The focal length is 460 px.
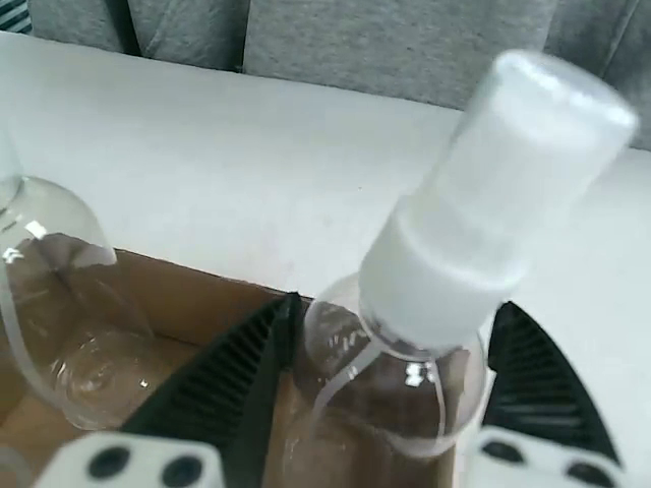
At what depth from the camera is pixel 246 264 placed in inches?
9.40

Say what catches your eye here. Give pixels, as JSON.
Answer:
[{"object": "clear bottle", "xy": [392, 402]}]
